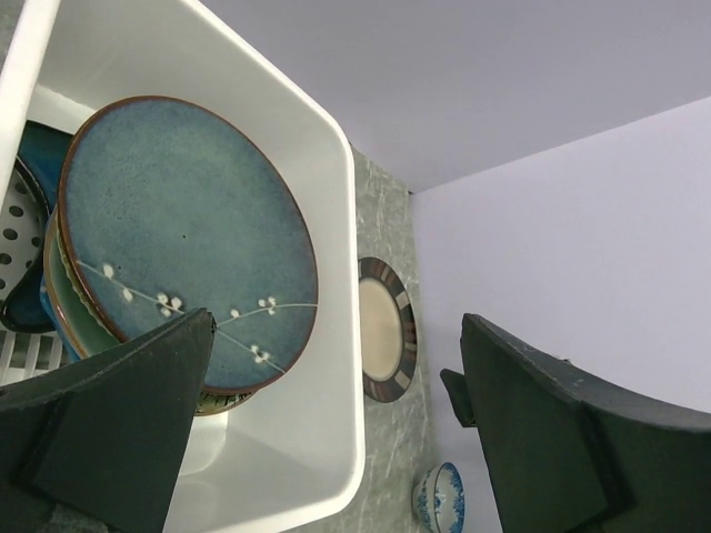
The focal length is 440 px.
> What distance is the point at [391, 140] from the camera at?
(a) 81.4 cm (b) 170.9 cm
(a) 81.4 cm
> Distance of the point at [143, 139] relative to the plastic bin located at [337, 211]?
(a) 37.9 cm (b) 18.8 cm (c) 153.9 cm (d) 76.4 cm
(b) 18.8 cm
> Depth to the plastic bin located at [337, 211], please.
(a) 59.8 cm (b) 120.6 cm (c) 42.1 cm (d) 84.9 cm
(c) 42.1 cm
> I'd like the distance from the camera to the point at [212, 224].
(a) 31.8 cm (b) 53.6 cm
(a) 31.8 cm
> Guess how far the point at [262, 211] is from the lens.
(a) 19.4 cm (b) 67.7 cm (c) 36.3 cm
(c) 36.3 cm
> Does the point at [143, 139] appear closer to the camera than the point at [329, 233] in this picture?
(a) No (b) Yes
(b) Yes
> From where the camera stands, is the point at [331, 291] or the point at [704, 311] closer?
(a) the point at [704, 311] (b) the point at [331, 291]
(b) the point at [331, 291]
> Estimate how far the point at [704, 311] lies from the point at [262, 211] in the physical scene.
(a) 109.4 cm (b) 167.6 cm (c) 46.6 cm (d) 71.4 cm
(d) 71.4 cm
